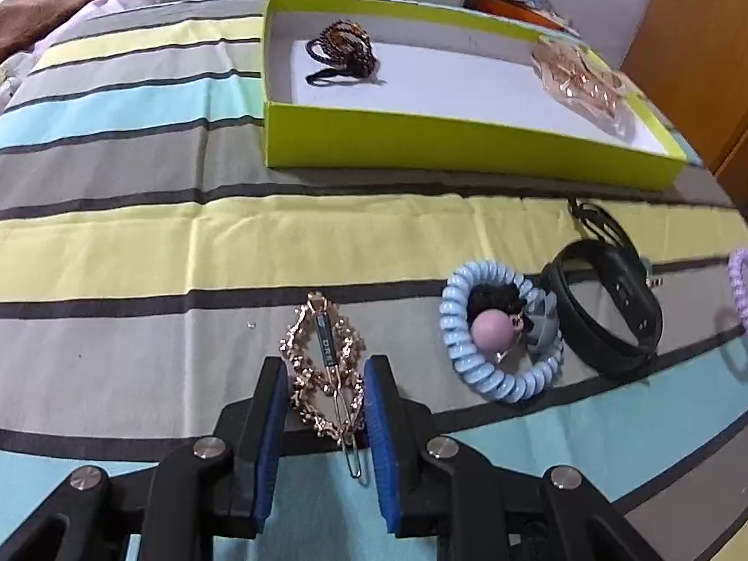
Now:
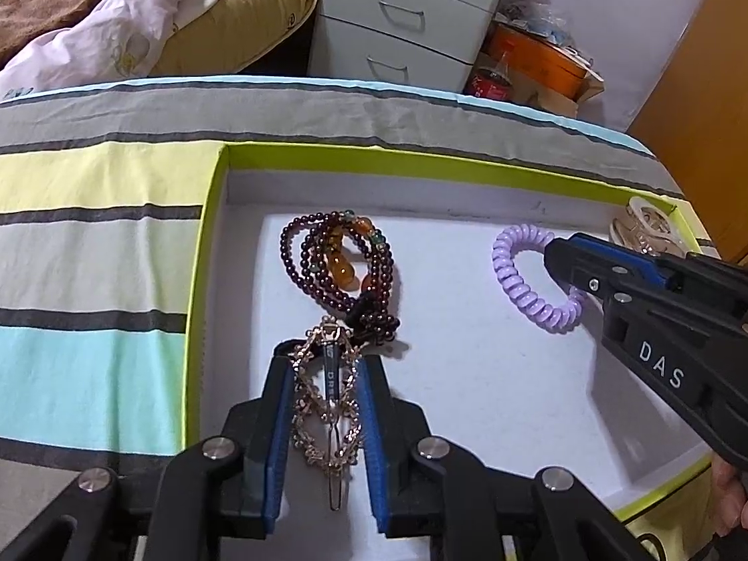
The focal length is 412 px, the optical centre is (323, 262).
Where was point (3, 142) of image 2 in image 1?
[106, 30]
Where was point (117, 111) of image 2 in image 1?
[189, 10]
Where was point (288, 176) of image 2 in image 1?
[307, 16]
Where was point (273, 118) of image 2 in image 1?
hidden
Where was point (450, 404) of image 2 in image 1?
[414, 105]
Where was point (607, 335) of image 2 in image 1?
moved
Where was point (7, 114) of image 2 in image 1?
[102, 20]
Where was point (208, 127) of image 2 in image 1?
[253, 12]
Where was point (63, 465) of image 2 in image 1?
[170, 130]
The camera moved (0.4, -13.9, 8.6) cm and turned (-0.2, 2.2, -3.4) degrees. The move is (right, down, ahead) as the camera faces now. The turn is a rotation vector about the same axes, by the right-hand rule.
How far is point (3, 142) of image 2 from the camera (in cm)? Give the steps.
Match in image 1: (106, 30)
Lens distortion: too large to triangulate
Depth ≈ 17.9 cm
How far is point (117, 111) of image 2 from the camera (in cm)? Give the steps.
Match in image 1: (189, 10)
Lens distortion: too large to triangulate
Depth ≈ 20.1 cm
